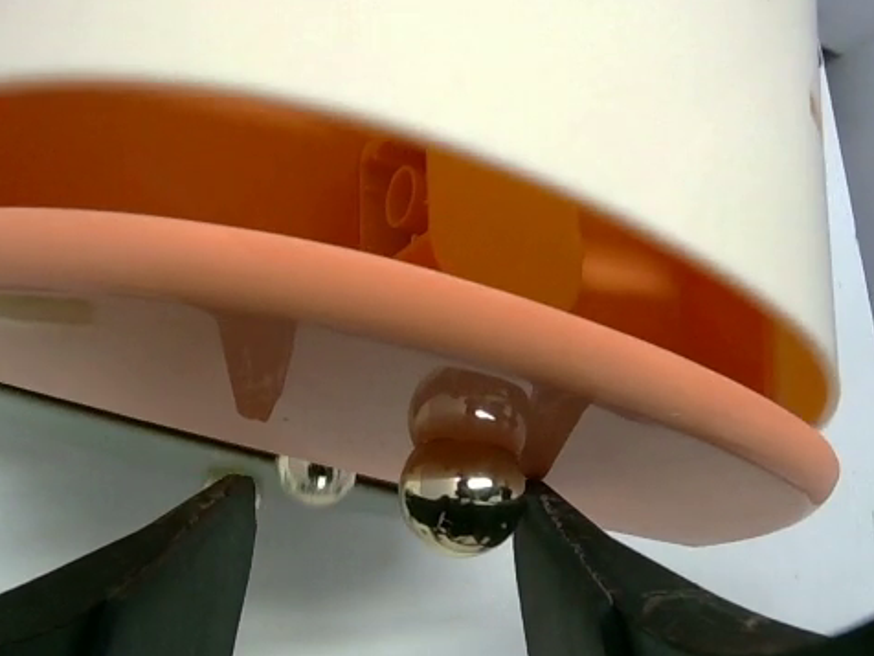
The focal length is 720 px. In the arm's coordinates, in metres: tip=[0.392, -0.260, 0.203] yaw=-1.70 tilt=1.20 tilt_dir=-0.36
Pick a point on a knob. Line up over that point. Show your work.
Knob: pixel (463, 493)
Spot straight below the gripper: (380, 494)
Gap right in the picture ~ 0.000 m
Gap up in the picture ~ -0.004 m
Picture right, in the arm's axes = (cos(yaw), sin(yaw)) = (cos(-1.70), sin(-1.70)) = (-0.129, -0.992)
Picture up, in the arm's axes = (-sin(yaw), cos(yaw)) = (0.992, -0.129)
Move = gap right * picture right + gap up * picture up = 0.000 * (-0.129, -0.992) + (-0.004) * (0.992, -0.129) = (-0.004, 0.001) m
Goal = tip + move = (0.392, -0.260) + (-0.004, 0.001) = (0.388, -0.259) m
Length of the move = sqrt((-0.004)**2 + 0.001**2) = 0.004 m
Lined up before moving (within 0.02 m)? 0.004 < 0.02, so yes
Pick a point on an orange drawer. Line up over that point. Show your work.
Orange drawer: pixel (201, 305)
Spot straight below the gripper: (380, 494)
Gap right in the picture ~ -0.050 m
Gap up in the picture ~ 0.016 m
Picture right, in the arm's axes = (cos(yaw), sin(yaw)) = (cos(-1.70), sin(-1.70)) = (-0.129, -0.992)
Picture up, in the arm's axes = (-sin(yaw), cos(yaw)) = (0.992, -0.129)
Move = gap right * picture right + gap up * picture up = -0.050 * (-0.129, -0.992) + 0.016 * (0.992, -0.129) = (0.022, 0.048) m
Goal = tip + move = (0.392, -0.260) + (0.022, 0.048) = (0.414, -0.212) m
Length of the move = sqrt(0.022**2 + 0.048**2) = 0.053 m
Lined up before moving (within 0.02 m)? 0.053 >= 0.02, so no
